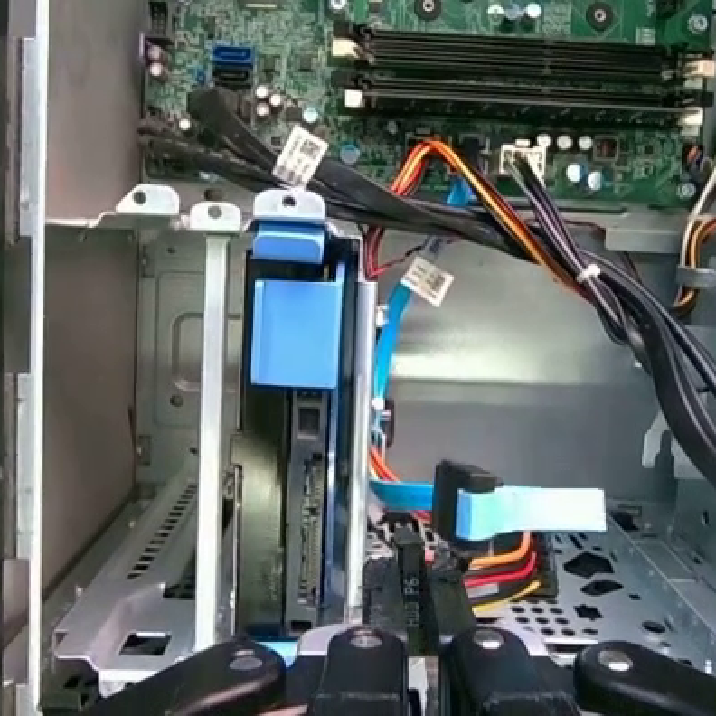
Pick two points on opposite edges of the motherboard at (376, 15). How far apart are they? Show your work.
True size ~ 24.2 cm
Edges: (148, 7), (712, 29)
Size in the image = sqrt((712 - 148)**2 + (29 - 7)**2) = 564 px
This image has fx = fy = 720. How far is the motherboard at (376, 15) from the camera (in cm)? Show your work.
Distance = focal length * true size / size in the image = 720 * 24.2 / 564 = 30.9 cm
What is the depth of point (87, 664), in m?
0.180
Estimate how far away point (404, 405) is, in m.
0.335
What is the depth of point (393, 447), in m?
0.336
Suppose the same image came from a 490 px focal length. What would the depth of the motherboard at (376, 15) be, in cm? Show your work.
Distance = focal length * true size / size in the image = 490 * 24.2 / 564 = 21.0 cm
